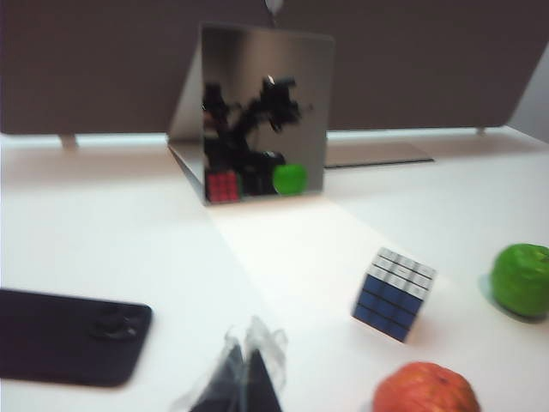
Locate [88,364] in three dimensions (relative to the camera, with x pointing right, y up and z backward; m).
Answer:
(-0.146, -0.119, -0.296)

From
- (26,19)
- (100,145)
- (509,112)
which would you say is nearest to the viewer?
(26,19)

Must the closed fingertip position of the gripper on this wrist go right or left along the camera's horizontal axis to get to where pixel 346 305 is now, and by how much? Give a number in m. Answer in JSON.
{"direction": "right", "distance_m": 0.078}

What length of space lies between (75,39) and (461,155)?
31.14 inches

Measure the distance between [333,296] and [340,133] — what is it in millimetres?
554

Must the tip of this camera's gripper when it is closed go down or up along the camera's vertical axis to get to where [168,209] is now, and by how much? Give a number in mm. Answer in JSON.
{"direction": "up", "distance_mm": 34}

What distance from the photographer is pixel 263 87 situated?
1.718ft

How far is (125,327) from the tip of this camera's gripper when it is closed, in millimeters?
270

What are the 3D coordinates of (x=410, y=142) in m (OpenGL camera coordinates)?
(0.303, 0.151, -0.920)

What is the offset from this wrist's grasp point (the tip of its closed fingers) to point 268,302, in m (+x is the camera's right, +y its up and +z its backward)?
(-0.005, -0.059, -0.301)

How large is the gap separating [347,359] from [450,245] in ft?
0.919

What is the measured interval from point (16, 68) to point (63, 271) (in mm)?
311

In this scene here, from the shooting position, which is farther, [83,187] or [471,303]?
[83,187]

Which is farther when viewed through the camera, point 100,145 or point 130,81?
point 100,145

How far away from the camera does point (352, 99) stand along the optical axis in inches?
32.10

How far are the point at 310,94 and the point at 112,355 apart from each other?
415mm

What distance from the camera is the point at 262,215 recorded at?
0.537 m

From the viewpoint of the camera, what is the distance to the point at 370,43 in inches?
29.65

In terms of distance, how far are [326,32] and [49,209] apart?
532 mm

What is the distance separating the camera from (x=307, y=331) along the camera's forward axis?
37.1cm

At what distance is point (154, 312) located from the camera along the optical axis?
36.0cm

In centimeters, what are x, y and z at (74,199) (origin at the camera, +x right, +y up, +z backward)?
(-26.1, 0.9, -49.3)

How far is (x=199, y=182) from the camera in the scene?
586 millimetres

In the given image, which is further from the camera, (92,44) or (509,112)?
(509,112)

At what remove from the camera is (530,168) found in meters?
0.906

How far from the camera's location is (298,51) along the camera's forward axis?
0.532 m

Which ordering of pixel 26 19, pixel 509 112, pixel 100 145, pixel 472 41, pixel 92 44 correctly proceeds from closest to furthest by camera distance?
pixel 26 19
pixel 92 44
pixel 100 145
pixel 472 41
pixel 509 112
